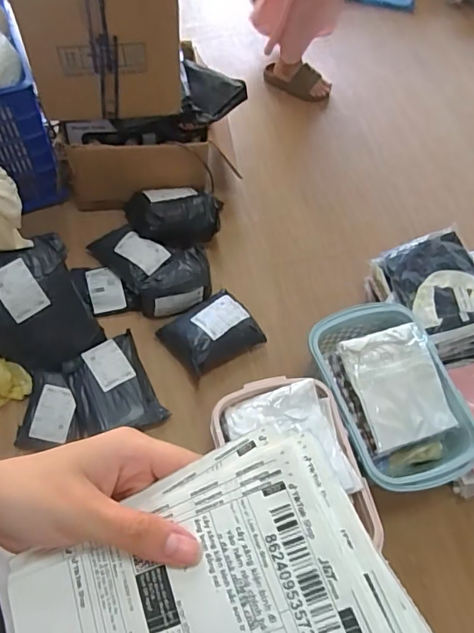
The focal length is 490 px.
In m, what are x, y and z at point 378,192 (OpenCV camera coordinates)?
(0.468, -0.411, 1.762)

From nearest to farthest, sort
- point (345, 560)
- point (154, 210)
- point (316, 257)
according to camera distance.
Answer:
1. point (345, 560)
2. point (154, 210)
3. point (316, 257)

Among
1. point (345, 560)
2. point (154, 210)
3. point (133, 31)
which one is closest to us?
point (345, 560)

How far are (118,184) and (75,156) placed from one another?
0.499ft

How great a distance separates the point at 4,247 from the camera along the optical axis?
4.113 ft

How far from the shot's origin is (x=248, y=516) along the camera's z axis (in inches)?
8.32

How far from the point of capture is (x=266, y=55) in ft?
6.466

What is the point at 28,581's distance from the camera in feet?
0.706

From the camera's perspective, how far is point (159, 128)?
58.20 inches

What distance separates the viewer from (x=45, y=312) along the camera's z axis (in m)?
1.263

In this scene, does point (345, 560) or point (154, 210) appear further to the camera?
point (154, 210)

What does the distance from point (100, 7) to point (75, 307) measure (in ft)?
2.349

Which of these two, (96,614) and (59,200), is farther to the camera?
(59,200)

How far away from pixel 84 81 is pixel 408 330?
1.060m

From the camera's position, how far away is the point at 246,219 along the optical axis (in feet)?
5.685

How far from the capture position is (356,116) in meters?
1.974

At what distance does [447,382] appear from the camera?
1226mm

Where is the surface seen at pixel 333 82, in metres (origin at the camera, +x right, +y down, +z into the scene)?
(0.351, -0.884, 1.994)

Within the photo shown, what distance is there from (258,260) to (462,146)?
950 millimetres

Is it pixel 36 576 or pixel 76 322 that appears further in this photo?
pixel 76 322

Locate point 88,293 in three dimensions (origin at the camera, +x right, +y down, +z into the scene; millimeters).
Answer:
(-469, -65, 1484)

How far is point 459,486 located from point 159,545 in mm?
1281

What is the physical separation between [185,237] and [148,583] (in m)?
1.388
